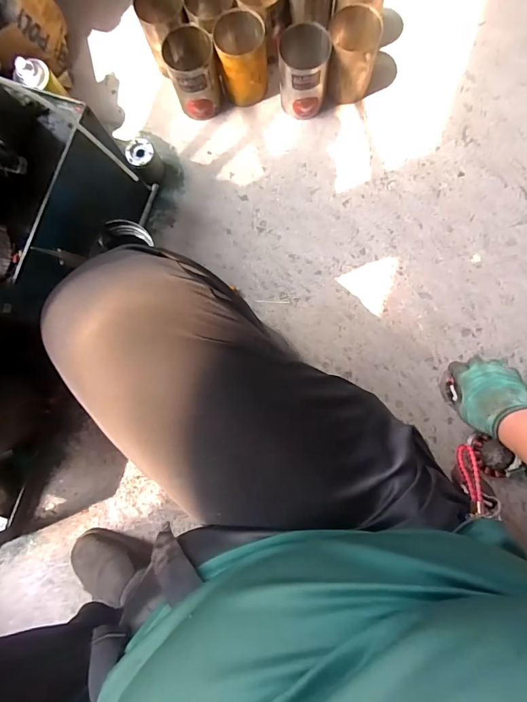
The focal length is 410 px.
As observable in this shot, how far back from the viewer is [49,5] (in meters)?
0.784

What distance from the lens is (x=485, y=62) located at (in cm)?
80.2

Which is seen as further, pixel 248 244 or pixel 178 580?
pixel 248 244

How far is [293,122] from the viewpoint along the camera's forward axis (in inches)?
32.22

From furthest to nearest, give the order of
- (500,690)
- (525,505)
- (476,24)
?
(476,24) > (525,505) > (500,690)

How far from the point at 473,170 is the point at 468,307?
0.272 metres

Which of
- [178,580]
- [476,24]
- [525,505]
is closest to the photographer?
[178,580]

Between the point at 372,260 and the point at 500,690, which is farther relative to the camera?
the point at 372,260

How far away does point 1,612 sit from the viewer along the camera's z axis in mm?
785

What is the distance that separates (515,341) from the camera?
2.482 ft

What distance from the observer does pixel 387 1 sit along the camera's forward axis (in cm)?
82.7

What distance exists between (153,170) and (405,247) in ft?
1.706

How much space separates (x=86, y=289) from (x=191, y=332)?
0.282 feet

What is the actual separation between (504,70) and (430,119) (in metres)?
0.171

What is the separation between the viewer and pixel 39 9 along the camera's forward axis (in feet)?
2.464

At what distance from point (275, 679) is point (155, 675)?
3.44 inches

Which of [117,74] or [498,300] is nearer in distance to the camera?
[498,300]

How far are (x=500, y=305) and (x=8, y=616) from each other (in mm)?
1120

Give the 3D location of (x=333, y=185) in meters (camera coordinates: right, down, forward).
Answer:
(0.140, -0.330, 0.805)

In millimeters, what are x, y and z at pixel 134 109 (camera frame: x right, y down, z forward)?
(-266, -500, 839)

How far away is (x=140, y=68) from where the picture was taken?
0.846 metres

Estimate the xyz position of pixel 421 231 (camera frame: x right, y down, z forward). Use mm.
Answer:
(307, -233, 787)

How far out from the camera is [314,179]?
2.651 ft
